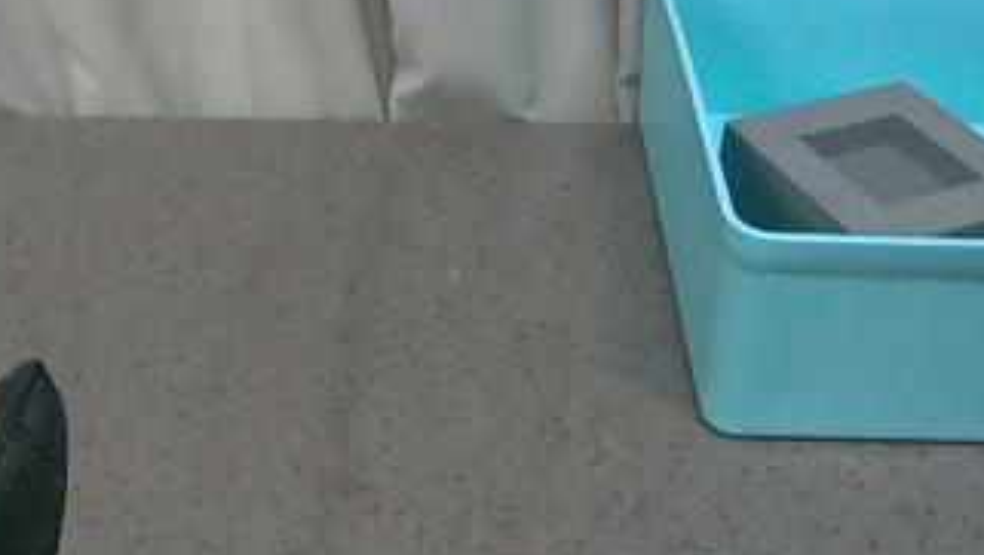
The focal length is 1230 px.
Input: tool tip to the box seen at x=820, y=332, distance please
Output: 13.1 inches.
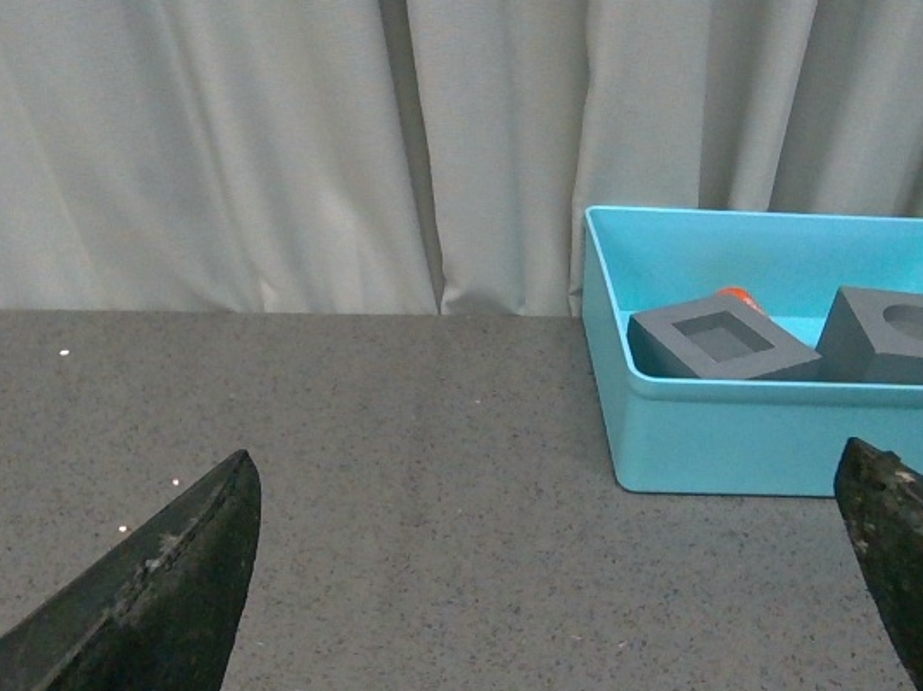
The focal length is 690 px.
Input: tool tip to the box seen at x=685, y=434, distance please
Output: 13.2 inches.
